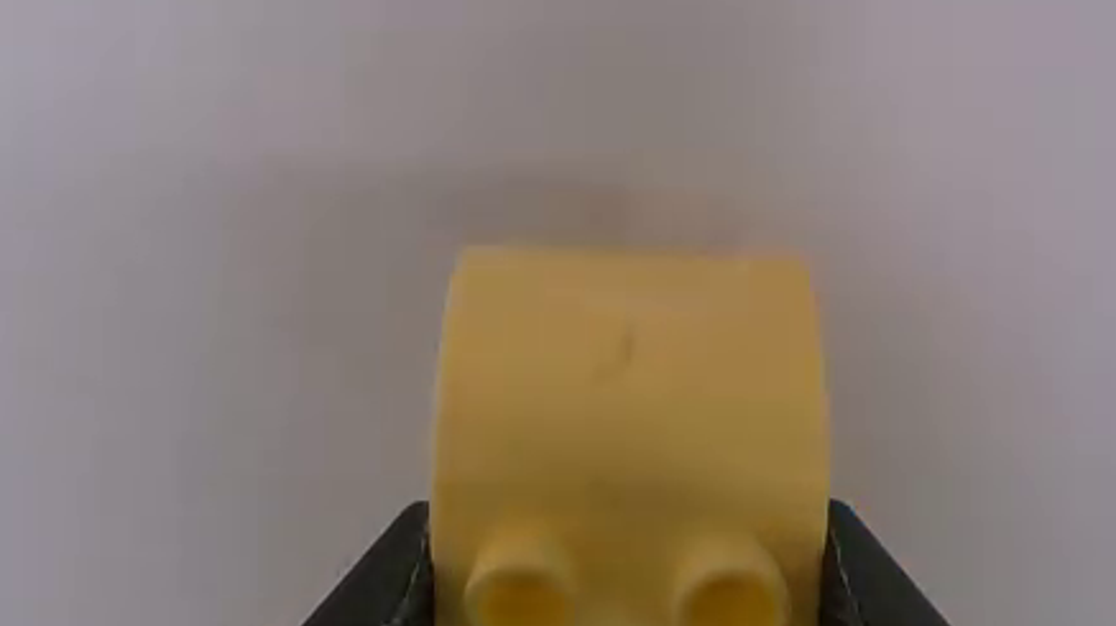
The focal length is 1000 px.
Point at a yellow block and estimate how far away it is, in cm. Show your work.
Pixel: (632, 458)
Edges: (432, 526), (823, 526)
Span in pixels = 823 - 432 = 391 px
Actual span ~ 3.2 cm
Distance = focal length * actual span / span in pixels = 1000 * 3.2 / 391 = 8.2 cm
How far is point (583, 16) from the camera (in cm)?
11.0
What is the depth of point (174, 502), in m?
0.123
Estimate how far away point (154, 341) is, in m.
0.119
